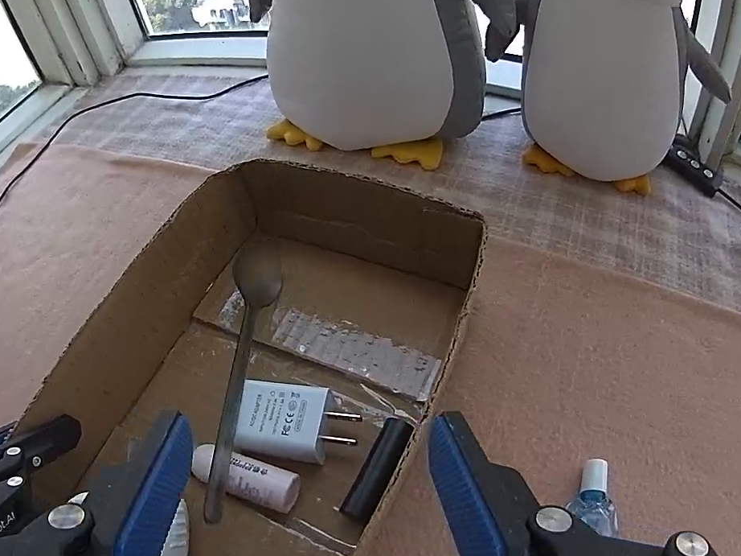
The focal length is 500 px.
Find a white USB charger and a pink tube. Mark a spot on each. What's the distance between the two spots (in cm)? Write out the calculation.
White USB charger: pixel (283, 418), depth ~ 23.2 cm
Pink tube: pixel (255, 478), depth ~ 21.8 cm
Offset across the image ~ 2.9 cm
Depth offset = 23.2 - 21.8 = 1.4 cm
Distance = sqrt(offset across the image**2 + depth offset**2) = sqrt(2.9**2 + 1.4**2) = 3.2 cm
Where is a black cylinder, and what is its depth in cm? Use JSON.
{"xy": [375, 470], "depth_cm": 21.6}
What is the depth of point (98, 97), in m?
0.557
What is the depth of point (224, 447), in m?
0.231
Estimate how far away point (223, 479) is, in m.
0.222
